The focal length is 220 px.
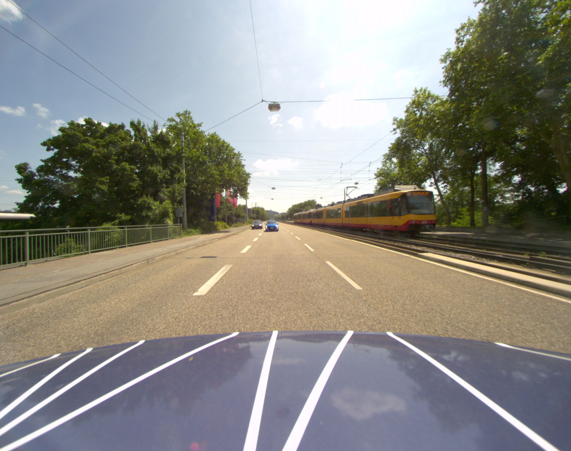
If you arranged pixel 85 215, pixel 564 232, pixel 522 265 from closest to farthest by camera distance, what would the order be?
1. pixel 522 265
2. pixel 85 215
3. pixel 564 232

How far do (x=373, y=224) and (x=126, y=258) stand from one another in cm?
1831

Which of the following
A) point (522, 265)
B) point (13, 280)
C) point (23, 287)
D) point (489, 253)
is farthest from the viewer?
point (489, 253)

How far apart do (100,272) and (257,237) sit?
14074 mm

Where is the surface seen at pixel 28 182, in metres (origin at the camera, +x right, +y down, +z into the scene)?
(-20.02, -3.33, 16.31)

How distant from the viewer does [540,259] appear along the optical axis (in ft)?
25.5

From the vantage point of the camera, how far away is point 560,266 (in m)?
6.96

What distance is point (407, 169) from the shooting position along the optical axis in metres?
35.0

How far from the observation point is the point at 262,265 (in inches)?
317

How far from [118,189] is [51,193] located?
911cm

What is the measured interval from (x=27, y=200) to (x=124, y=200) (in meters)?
7.03

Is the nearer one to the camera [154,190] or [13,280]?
[13,280]

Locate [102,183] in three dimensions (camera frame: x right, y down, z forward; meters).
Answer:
(-13.90, -3.21, 16.20)

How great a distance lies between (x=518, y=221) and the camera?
98.6ft

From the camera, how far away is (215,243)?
16.5 m

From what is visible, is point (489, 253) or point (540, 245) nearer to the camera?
point (489, 253)

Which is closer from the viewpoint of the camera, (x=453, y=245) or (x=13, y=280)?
(x=13, y=280)

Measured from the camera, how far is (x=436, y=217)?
44.9ft

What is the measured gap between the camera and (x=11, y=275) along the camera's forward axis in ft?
21.0

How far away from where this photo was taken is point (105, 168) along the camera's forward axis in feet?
58.2

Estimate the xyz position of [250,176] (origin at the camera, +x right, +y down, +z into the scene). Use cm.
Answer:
(-495, -679, 3058)

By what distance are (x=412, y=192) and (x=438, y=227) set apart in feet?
8.99

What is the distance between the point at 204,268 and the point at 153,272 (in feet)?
5.39
